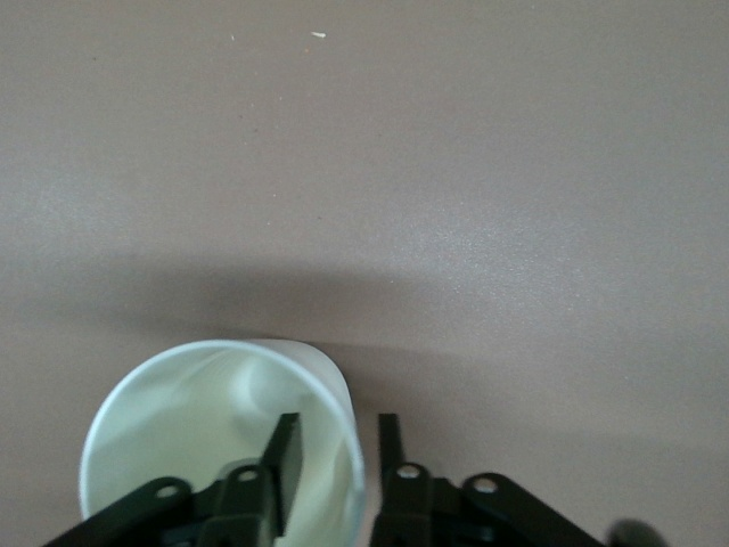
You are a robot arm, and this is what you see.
What's the range from the camera to the cup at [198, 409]?
A. 16.4 cm B. 8.4 cm C. 2.2 cm D. 4.2 cm
-> A.
What vertical jog, in the gripper's frame, puts the fingertips in line with the cup?
-> Up 0.9 cm.
Give the lateral move that would center the gripper on the cup.
A. left 5.2 cm B. right 5.2 cm
-> A.
